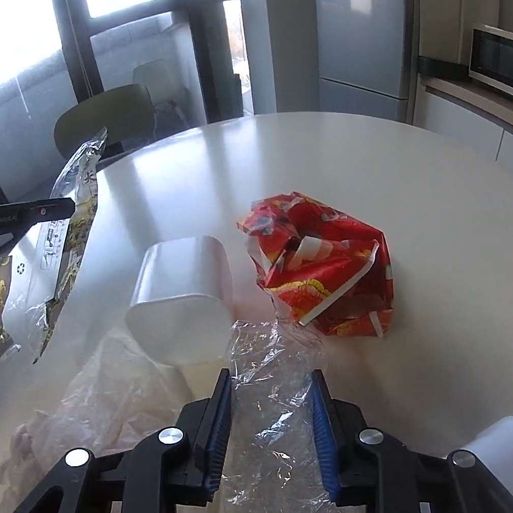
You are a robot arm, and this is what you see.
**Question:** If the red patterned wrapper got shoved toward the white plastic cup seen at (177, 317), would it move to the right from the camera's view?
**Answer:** no

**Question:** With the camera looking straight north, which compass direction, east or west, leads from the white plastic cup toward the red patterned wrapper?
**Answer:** east

